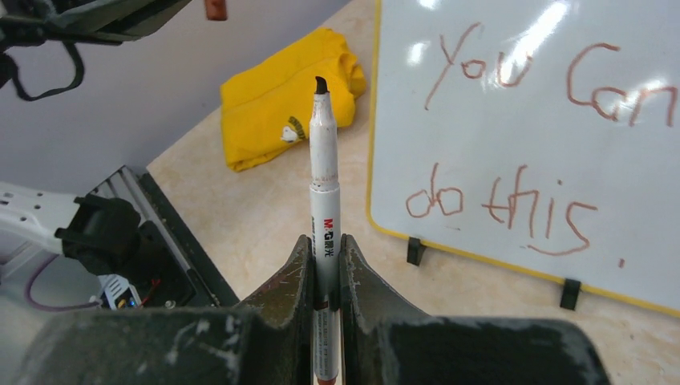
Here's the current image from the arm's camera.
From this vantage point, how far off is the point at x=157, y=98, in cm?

71.1

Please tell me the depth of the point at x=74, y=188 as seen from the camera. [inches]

27.2

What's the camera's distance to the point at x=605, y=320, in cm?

32.8

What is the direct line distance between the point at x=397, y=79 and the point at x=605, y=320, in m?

0.309

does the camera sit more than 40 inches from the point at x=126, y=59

No.

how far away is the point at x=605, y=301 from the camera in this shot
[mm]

336

